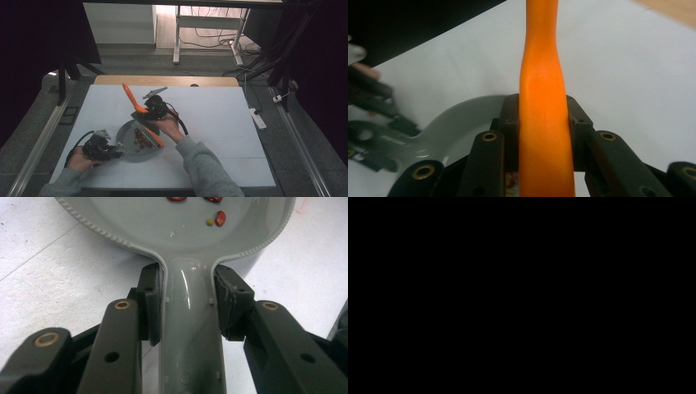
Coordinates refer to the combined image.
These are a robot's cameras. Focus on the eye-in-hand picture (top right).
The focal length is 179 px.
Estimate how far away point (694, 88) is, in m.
0.198
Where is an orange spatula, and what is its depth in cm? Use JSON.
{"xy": [541, 123], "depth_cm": 7.9}
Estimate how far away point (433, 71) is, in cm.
28.5
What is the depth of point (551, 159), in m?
0.073
